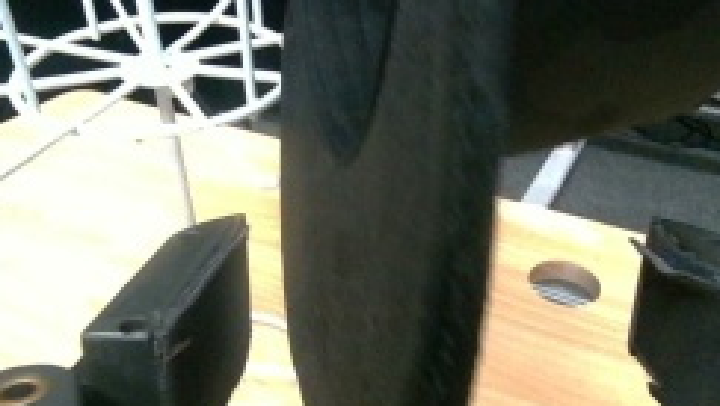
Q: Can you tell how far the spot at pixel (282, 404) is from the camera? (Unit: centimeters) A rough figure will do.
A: 36 centimeters.
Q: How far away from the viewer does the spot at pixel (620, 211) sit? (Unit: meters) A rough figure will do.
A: 1.61 meters.
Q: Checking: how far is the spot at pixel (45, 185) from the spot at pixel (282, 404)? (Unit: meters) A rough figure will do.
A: 0.32 meters.
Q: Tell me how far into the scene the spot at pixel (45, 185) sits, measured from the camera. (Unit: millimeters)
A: 551 millimeters.
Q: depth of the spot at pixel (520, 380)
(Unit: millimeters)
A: 375 millimeters.
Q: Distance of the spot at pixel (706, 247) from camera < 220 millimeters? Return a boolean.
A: True
